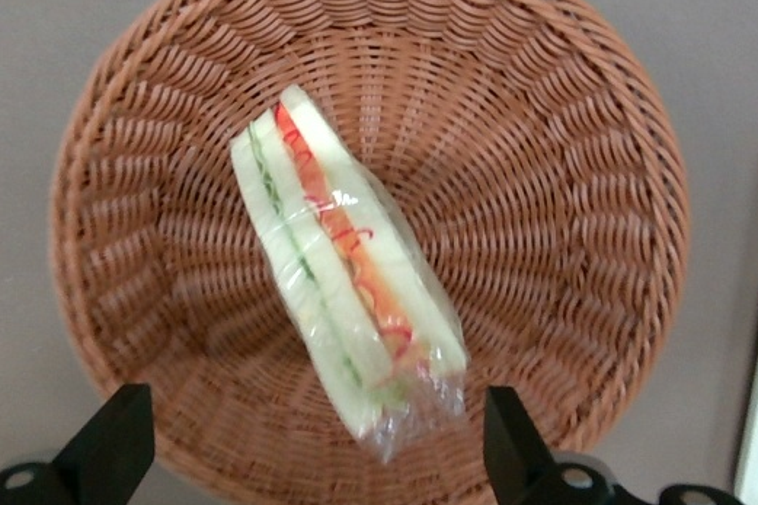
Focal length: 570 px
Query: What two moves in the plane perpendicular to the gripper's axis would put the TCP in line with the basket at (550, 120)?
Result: Right 106 millimetres / up 79 millimetres.
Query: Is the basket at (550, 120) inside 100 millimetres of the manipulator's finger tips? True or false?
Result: False.
